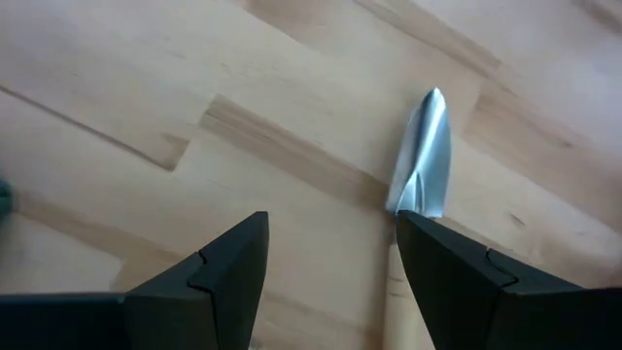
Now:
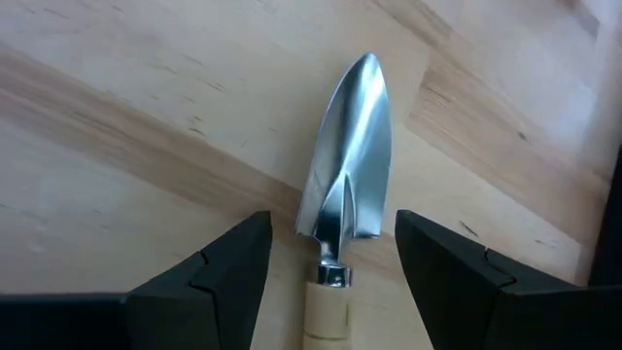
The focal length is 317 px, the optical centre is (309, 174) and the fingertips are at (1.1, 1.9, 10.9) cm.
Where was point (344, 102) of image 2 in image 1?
[415, 122]
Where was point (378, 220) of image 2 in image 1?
[442, 206]
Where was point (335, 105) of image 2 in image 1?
[409, 124]
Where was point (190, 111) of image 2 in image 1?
[315, 129]
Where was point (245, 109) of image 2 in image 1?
[348, 127]
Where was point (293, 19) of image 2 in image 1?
[377, 64]
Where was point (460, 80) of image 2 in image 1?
[508, 101]
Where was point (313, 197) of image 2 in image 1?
[396, 189]
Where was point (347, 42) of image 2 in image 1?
[416, 77]
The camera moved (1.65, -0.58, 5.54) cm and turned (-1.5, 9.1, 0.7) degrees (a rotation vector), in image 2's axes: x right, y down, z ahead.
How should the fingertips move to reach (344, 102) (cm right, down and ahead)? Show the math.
In image 1: (415, 122)
Lens distortion: small, but the point shifts too little to triangulate reliably
Depth by eye ≈ 10.9 cm
Right of the camera = (x − centre x) × depth ÷ focal length = (344 − 309) × 10.9 ÷ 317 = 1.2 cm
Down from the camera = (y − centre y) × depth ÷ focal length = (102 − 174) × 10.9 ÷ 317 = -2.5 cm
From the fingertips = (right, down, depth) − fingertips = (1.2, -2.5, 10.9) − (1.1, 1.9, 10.9) = (0.1, -4.4, 0.0) cm
Between the fingers? no
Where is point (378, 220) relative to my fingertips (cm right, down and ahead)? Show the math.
In image 1: (442, 206)
Lens distortion: small
Without the rotation = (442, 206) rotated by (1.5, -9.1, -0.7) degrees = (386, 195)
Disparity in y = 195 − 220 = -25 px
Pixels from centre = 195 − 174 = 21 px
Depth = (focal length × move down − pixels from centre × move ahead) ÷ disparity = (317 × (-0.58) − 21 × 5.54) ÷ (-25) = (-183.86 − 116.34) ÷ (-25) = -300.2 ÷ (-25) = 12.0 cm
Right of the camera = (x − centre x) × depth ÷ focal length = (378 − 309) × 12.0 ÷ 317 = 2.6 cm
Down from the camera = (y − centre y) × depth ÷ focal length = (220 − 174) × 12.0 ÷ 317 = 1.7 cm
From the fingertips = (right, down, depth) − fingertips = (2.6, 1.7, 12.0) − (1.1, 1.9, 10.9) = (1.5, -0.2, 1.1) cm
Between the fingers? maybe
